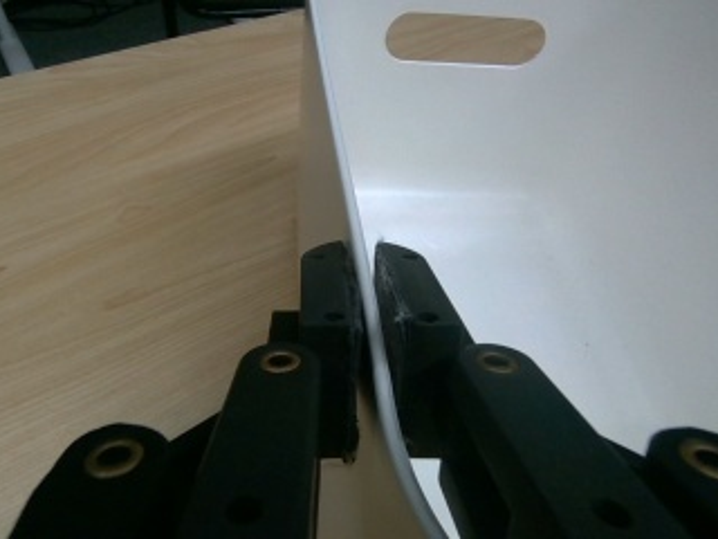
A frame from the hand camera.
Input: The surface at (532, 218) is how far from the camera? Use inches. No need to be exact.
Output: 12 in
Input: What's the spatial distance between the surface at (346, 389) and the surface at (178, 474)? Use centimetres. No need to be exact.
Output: 3 cm
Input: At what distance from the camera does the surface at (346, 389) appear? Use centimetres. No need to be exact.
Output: 8 cm
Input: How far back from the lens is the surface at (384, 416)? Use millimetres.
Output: 78 mm
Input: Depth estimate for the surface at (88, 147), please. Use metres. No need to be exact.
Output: 0.31 m
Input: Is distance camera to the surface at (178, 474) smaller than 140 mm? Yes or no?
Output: yes
